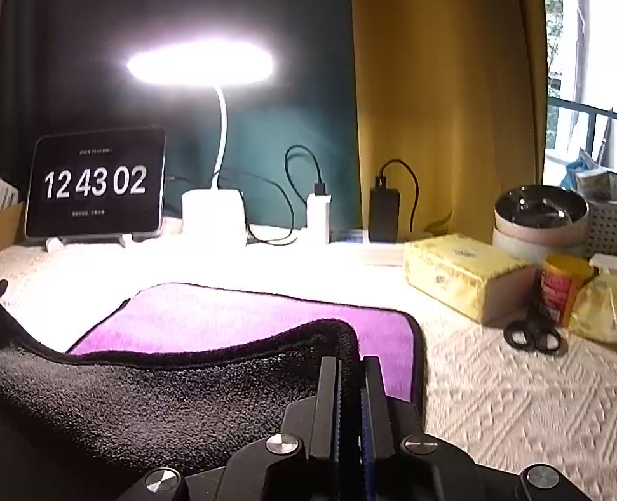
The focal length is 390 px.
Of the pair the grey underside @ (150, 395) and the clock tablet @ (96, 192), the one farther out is the clock tablet.
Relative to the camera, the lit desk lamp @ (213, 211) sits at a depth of 21.6 inches.
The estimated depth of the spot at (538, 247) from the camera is 14.7 inches.
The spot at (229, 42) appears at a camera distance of 20.0 inches.
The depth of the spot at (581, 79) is 71.9 inches.
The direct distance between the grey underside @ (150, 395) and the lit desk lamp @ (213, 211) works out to 16.9 inches.
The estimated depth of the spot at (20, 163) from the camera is 24.2 inches.
